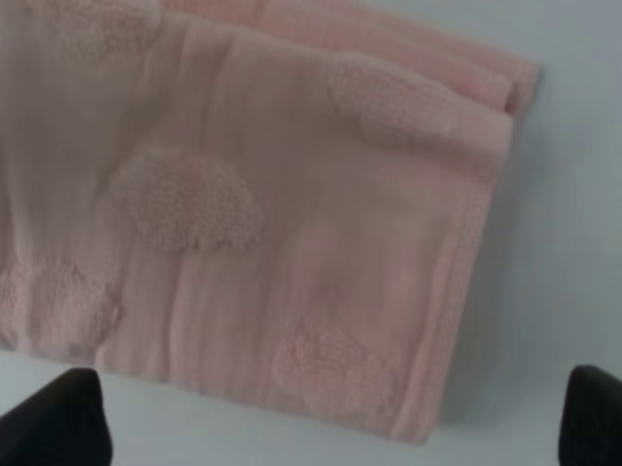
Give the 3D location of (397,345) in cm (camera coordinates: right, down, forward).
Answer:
(2.8, 3.6, 19.6)

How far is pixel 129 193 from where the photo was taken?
0.185m

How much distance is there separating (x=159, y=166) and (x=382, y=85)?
0.073 metres

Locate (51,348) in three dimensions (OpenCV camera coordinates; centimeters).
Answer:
(-8.5, 3.7, 19.4)

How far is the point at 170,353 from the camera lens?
0.639 feet

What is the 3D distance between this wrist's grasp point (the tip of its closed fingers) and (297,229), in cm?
7.5

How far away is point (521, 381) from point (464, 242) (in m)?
0.053

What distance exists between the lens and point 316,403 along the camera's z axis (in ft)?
0.650

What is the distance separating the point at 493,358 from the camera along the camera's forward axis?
0.201 meters

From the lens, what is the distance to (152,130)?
7.13 inches

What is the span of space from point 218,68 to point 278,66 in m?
0.018

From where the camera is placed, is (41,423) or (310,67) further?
(310,67)

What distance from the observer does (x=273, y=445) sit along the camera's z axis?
0.203m

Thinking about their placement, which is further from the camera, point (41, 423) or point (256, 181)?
point (256, 181)

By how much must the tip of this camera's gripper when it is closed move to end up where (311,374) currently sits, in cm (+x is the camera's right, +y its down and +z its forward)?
(-0.3, 1.6, 7.7)

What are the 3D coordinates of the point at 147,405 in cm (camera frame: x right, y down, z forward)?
(-5.6, 5.7, 20.0)

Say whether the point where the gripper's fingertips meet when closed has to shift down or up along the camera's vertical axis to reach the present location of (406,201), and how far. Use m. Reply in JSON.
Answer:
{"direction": "up", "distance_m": 0.041}

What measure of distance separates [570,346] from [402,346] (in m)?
0.057

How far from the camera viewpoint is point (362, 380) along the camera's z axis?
197 mm

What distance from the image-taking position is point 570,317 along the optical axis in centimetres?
19.9

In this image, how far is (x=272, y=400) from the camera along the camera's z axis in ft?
0.648

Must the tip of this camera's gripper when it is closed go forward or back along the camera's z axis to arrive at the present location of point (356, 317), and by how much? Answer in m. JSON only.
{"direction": "forward", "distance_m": 0.074}

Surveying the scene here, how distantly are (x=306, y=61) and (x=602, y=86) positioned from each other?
0.302 feet

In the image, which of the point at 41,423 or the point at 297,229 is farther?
the point at 297,229

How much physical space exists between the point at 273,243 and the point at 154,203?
0.039m
